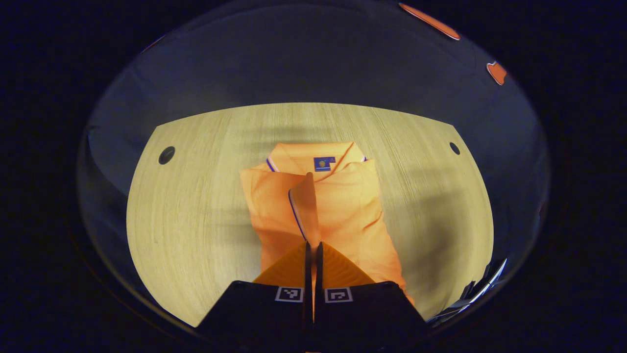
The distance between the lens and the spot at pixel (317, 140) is 322 mm.
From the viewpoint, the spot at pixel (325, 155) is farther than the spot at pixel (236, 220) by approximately 65 mm.
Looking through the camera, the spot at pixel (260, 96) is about 315 mm away.
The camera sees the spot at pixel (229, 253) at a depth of 202 mm.
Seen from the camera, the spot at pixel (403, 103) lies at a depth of 338 mm.
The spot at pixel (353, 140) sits 332 mm from the camera.
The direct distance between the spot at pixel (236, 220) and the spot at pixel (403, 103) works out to 511 mm.
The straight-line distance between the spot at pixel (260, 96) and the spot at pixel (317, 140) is 196 mm.
